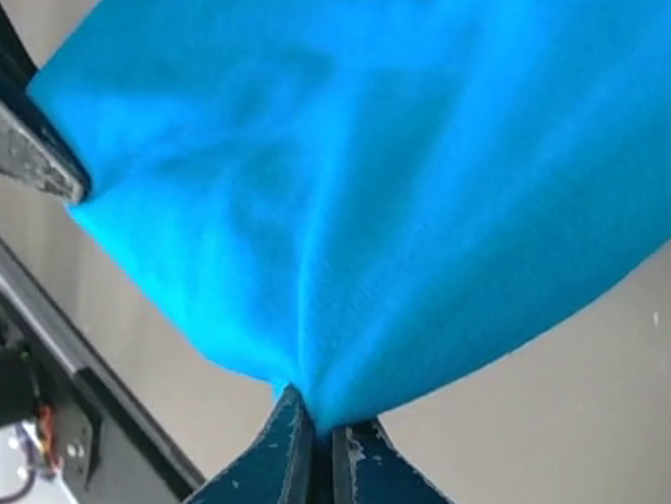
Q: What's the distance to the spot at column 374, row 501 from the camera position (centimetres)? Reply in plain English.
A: Along the camera's viewing axis, the spot at column 374, row 501 is 8.7 cm out.
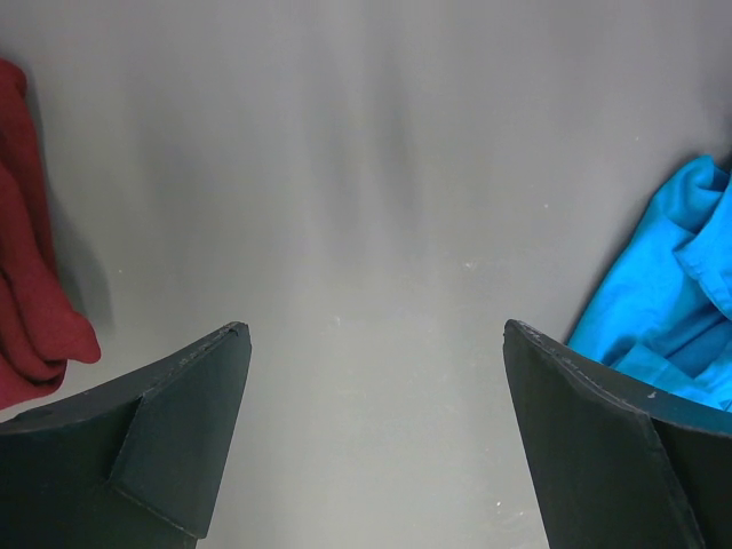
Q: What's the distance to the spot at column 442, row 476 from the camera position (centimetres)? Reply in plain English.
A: Along the camera's viewing axis, the spot at column 442, row 476 is 30.7 cm out.
